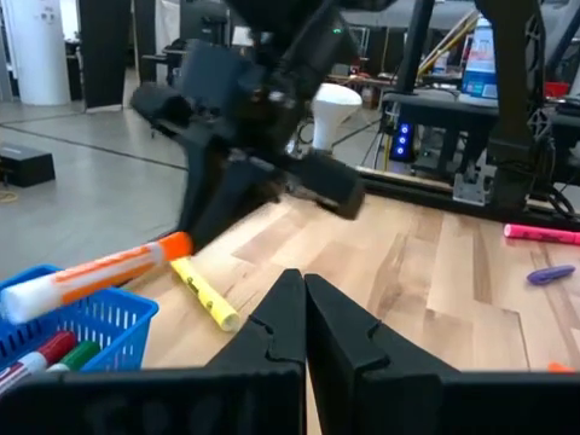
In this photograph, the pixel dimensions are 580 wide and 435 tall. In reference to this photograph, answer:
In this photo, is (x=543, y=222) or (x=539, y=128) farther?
(x=543, y=222)

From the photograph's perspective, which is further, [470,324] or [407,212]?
[407,212]

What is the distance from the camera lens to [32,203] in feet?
7.928

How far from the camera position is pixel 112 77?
468.5cm

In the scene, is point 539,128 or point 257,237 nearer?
point 257,237

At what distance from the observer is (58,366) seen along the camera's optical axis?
248 mm

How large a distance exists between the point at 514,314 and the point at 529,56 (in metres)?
0.318

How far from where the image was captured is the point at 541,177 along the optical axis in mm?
628

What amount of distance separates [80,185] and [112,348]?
2.957m

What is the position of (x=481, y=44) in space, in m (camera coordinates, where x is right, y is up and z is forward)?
(0.423, 0.384, 0.883)

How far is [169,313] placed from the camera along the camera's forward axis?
346 millimetres

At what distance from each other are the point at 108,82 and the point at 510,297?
5.186m

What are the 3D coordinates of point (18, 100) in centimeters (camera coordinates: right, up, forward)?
(-366.4, 157.6, 507.7)

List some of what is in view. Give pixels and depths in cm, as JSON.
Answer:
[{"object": "yellow marker", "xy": [203, 293], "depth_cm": 35.3}]

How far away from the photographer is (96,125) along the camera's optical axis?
452.2 centimetres

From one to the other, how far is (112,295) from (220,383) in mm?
266

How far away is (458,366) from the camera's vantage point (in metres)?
0.324

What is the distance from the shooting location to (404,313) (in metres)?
0.384
